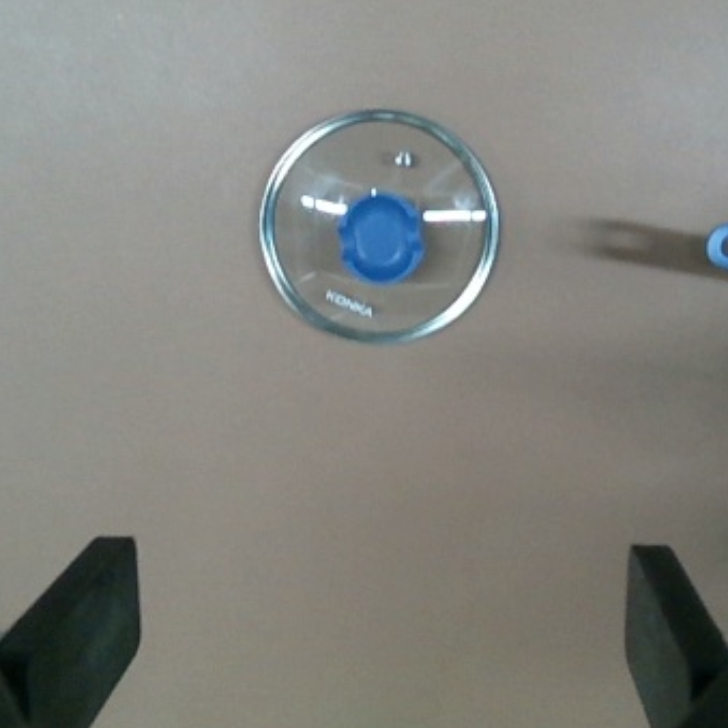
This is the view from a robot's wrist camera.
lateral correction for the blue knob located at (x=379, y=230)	left 2.8 cm
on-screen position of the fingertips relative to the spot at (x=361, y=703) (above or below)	above
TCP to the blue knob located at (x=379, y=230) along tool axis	39.5 cm
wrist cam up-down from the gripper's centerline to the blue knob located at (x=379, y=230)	up 5.9 cm
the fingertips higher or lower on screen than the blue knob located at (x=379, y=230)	lower
